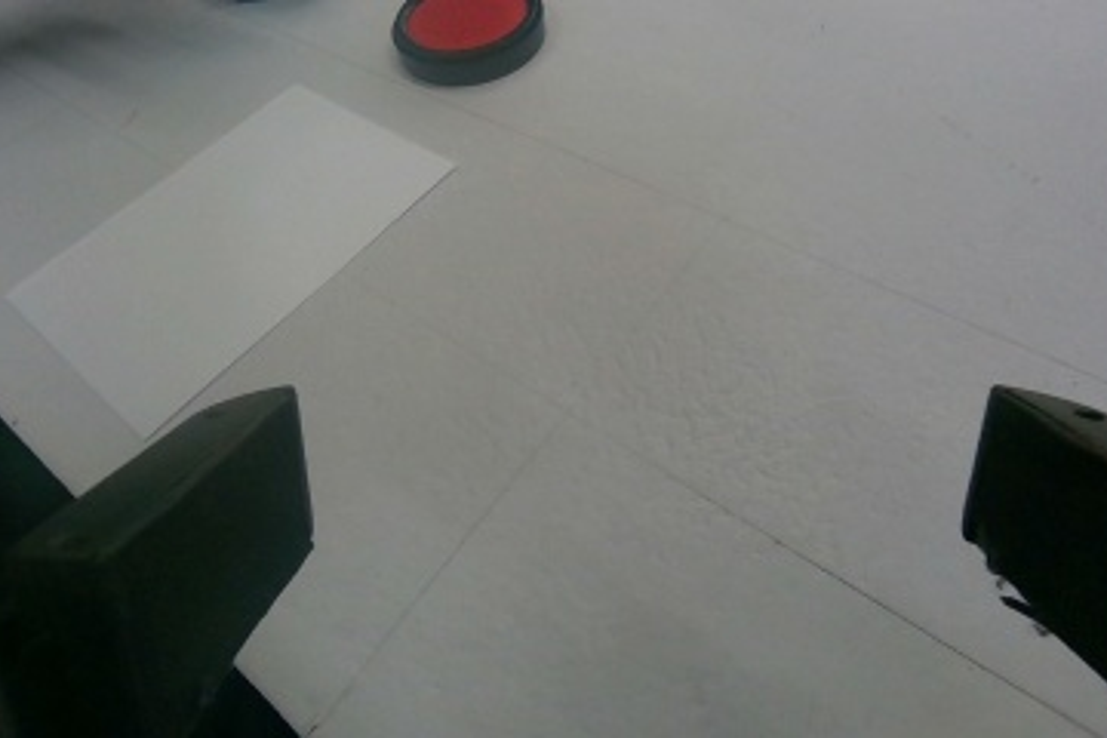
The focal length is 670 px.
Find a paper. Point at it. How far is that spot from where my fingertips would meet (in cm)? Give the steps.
Where the fingertips would meet: pixel (626, 419), depth ~ 11.2 cm
Paper: pixel (232, 244), depth ~ 25.4 cm
Ahead = object depth - fingertip depth = 25.4 - 11.2 = 14.2 cm
Right of the fingertips ~ -13.9 cm
Down from the fingertips ~ -5.6 cm
Total distance = sqrt(ahead**2 + right**2 + down**2) = sqrt(14.2**2 + (-13.9)**2 + (-5.6)**2) = 20.6 cm
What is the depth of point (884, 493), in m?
0.177
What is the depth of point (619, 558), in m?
0.176
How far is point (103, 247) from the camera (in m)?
0.261
